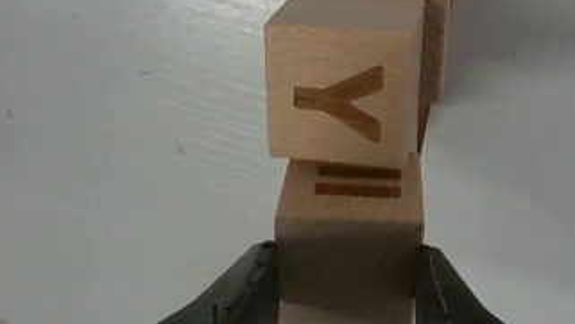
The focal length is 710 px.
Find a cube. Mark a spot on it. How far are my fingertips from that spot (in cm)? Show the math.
Where the fingertips would meet: at (347, 265), depth: about 14.9 cm
Cube: at (344, 262), depth: about 14.7 cm
Ahead = object depth - fingertip depth = 14.7 - 14.9 = -0.2 cm
Right of the fingertips: about 0.0 cm
Down from the fingertips: about -0.1 cm
Straight-line distance = sqrt(ahead^2 + right^2 + down^2) = sqrt((-0.2)^2 + 0.0^2 + (-0.1)^2) = 0.2 cm
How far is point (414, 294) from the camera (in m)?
0.150
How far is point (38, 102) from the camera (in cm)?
27.8
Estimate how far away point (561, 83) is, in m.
0.243
